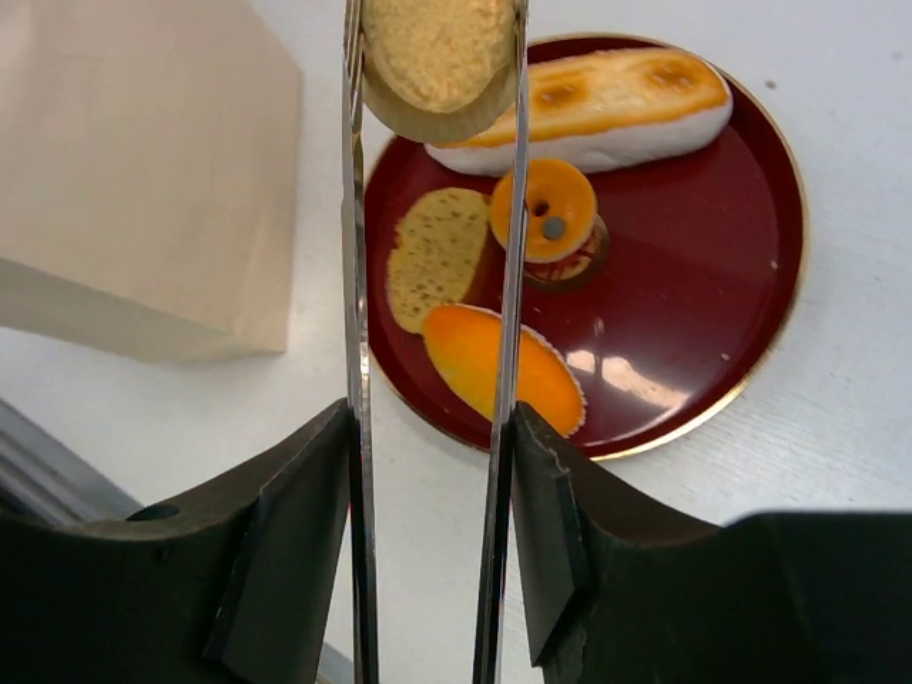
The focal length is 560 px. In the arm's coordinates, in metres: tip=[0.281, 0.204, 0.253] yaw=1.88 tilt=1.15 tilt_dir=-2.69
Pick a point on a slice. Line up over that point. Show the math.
Slice: pixel (435, 267)
Going straight down, the gripper lands at: (553, 457)
Gap right in the picture ≈ -0.074 m
Gap up in the picture ≈ 0.131 m
Picture right, in the arm's axes = (cos(yaw), sin(yaw)) = (cos(1.88), sin(1.88)) = (-0.304, 0.953)
Picture up, in the arm's axes = (-sin(yaw), cos(yaw)) = (-0.953, -0.304)
Move = gap right × picture right + gap up × picture up = -0.074 × (-0.304, 0.953) + 0.131 × (-0.953, -0.304) = (-0.102, -0.110) m
New position = tip + move = (0.281, 0.204) + (-0.102, -0.110) = (0.179, 0.094) m
Distance to move = √((-0.102)² + (-0.110)²) = 0.150 m
Lined up already (within 0.02 m)? 0.150 ≥ 0.02, so no
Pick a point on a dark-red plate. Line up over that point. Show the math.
Dark-red plate: pixel (666, 334)
Going straight down, the gripper lands at: (553, 457)
Gap right in the picture ≈ 0.076 m
Gap up in the picture ≈ 0.077 m
Picture right, in the arm's axes = (cos(yaw), sin(yaw)) = (cos(1.88), sin(1.88)) = (-0.304, 0.953)
Picture up, in the arm's axes = (-sin(yaw), cos(yaw)) = (-0.953, -0.304)
Move = gap right × picture right + gap up × picture up = 0.076 × (-0.304, 0.953) + 0.077 × (-0.953, -0.304) = (-0.096, 0.049) m
New position = tip + move = (0.281, 0.204) + (-0.096, 0.049) = (0.185, 0.253) m
Distance to move = √((-0.096)² + 0.049²) = 0.108 m
Lined up already (within 0.02 m)? 0.108 ≥ 0.02, so no
